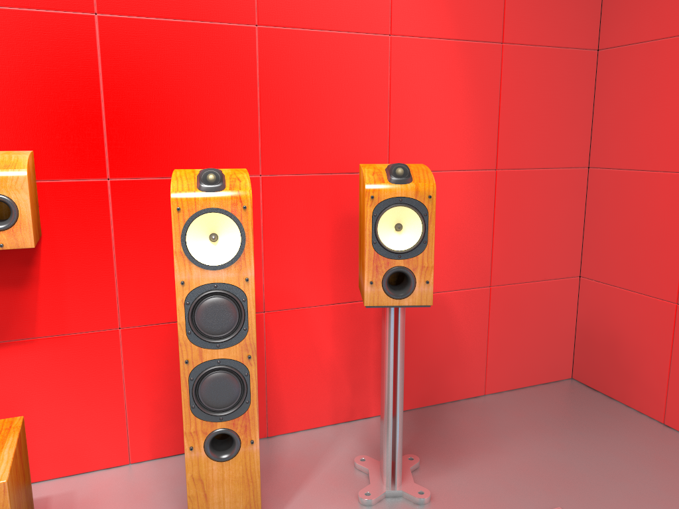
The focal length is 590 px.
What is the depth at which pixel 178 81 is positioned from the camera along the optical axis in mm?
1907

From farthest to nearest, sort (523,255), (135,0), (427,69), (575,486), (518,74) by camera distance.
(523,255), (518,74), (427,69), (575,486), (135,0)

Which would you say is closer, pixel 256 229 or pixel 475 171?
pixel 256 229

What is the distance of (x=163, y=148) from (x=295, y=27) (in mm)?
614

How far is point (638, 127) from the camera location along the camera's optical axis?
237 cm

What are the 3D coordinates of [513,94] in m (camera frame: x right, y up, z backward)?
(0.71, 0.65, -2.40)

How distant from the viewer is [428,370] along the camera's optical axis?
2.49 m

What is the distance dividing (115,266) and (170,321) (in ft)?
0.87

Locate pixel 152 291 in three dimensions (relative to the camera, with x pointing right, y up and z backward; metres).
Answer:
(-0.63, -0.13, -2.00)

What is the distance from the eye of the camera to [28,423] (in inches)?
75.6

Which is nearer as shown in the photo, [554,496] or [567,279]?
[554,496]

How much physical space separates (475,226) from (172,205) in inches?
54.5

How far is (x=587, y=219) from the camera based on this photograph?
2.65 m

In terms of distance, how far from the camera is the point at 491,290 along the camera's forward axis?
2.54 m

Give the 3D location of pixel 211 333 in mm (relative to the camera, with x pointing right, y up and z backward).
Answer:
(-337, -208, -1553)

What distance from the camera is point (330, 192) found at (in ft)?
7.14

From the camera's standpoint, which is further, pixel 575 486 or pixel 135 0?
pixel 575 486

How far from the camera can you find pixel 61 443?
1.97 meters

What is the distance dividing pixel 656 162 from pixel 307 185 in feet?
4.50

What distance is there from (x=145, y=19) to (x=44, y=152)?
1.69 ft

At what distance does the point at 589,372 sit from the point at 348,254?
132 cm

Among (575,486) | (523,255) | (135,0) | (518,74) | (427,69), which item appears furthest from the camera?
(523,255)

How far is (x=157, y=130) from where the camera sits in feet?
6.26
